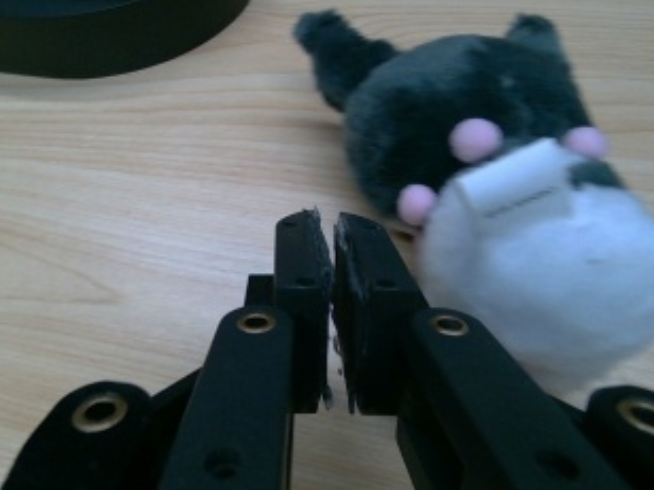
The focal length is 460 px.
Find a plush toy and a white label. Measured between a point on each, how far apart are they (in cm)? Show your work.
Plush toy: at (548, 255), depth ≈ 8.5 cm
White label: at (512, 191), depth ≈ 8.3 cm
Offset in the image plane ≈ 1.4 cm
Depth offset = 8.5 - 8.3 = 0.2 cm
Straight-line distance = √(offset in the image plane² + depth offset²) = √(1.4² + 0.2²) = 1.4 cm
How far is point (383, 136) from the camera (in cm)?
12.3
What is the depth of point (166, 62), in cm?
20.8
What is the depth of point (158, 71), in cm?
20.4
